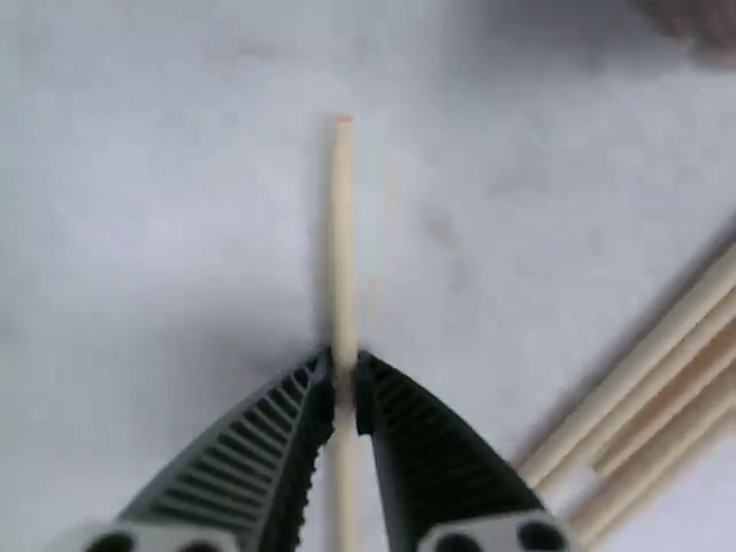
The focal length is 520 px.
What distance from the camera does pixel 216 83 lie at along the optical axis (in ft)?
0.317

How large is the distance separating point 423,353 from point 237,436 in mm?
50

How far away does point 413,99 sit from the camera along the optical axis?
9.9cm

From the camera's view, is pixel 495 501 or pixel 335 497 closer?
pixel 495 501

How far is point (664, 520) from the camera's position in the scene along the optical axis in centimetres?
16.3

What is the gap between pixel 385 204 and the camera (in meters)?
0.109

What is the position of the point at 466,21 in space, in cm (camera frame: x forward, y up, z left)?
(9.3, 4.6, -1.7)

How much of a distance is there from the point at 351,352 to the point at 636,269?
0.225 ft

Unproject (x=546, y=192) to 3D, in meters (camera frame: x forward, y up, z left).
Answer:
(0.109, 0.018, -0.037)

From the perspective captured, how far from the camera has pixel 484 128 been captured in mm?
102

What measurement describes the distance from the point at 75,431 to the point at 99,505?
0.027m

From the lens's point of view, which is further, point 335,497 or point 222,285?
point 335,497

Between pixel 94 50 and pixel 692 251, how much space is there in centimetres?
12.9

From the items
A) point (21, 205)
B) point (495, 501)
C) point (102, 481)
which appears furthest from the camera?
point (102, 481)

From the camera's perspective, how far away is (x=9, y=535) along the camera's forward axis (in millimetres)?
149

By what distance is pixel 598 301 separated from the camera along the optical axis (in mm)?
123

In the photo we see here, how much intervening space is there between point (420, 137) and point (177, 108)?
47 mm

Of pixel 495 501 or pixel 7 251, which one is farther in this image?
pixel 7 251

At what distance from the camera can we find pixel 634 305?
0.406 ft

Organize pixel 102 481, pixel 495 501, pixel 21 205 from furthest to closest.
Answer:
pixel 102 481 → pixel 21 205 → pixel 495 501

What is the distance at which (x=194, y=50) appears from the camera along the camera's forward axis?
0.308ft

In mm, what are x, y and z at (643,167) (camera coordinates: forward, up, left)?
(107, 23, -56)
